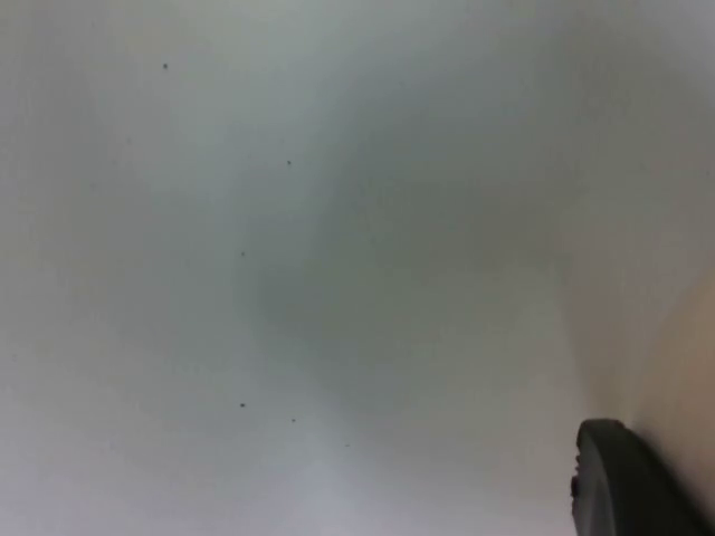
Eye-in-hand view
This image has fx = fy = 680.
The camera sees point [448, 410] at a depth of 6.8 inches.
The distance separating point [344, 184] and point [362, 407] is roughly 2.1 inches.
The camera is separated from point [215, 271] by 6.1 inches.
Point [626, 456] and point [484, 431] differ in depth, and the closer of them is point [626, 456].
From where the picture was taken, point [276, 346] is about 6.3 inches away.
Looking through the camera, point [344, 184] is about 6.4 inches away.
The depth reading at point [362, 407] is 6.6 inches.
